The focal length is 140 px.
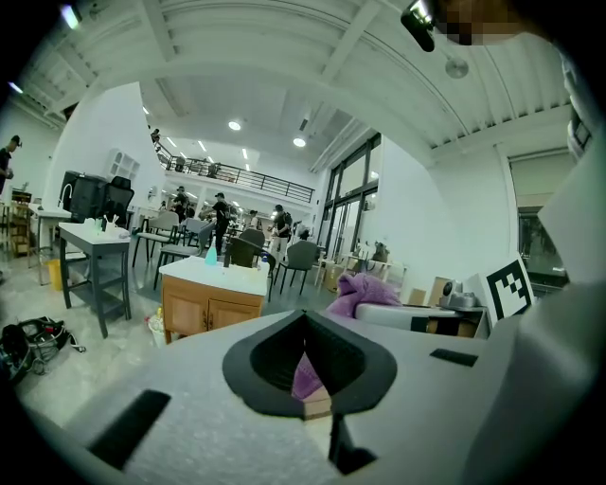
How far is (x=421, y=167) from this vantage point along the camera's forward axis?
1.86m

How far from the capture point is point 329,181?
20.451 ft

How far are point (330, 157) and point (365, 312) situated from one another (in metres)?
6.61

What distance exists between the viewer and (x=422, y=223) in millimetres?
1790

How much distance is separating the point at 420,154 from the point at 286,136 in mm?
5223

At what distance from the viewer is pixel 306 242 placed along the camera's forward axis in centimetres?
191.1

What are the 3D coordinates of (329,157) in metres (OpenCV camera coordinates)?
(1.233, -3.556, 5.606)

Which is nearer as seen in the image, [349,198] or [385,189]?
[385,189]

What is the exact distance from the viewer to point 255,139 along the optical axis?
5.17 m

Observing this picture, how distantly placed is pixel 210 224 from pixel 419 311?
5.206ft

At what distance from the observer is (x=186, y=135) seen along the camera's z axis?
4.10m

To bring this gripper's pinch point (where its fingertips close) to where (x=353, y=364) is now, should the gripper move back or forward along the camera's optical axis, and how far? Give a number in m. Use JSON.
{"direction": "back", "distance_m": 0.054}

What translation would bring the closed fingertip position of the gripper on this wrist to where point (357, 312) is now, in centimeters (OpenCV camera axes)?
(5.3, 2.5, 3.1)

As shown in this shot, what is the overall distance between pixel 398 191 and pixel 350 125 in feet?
9.88

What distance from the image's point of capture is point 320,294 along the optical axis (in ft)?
7.61

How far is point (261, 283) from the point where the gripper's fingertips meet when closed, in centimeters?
72.2

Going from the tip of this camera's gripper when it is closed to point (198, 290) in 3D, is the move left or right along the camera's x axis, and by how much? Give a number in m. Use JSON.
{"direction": "left", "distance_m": 0.560}

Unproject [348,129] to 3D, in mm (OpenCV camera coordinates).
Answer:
(1549, -3615, 3848)

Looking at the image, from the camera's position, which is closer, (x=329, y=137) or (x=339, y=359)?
(x=339, y=359)

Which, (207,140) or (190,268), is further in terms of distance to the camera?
(207,140)

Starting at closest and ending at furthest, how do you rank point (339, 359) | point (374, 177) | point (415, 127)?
point (339, 359) < point (415, 127) < point (374, 177)

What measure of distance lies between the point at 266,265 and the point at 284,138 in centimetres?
632.1

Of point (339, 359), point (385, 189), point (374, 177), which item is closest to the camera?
point (339, 359)

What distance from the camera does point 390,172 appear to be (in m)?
2.57

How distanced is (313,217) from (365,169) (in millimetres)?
3061

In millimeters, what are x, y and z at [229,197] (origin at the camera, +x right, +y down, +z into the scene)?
(-3232, -1923, 5918)

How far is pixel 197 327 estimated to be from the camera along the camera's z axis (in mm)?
646
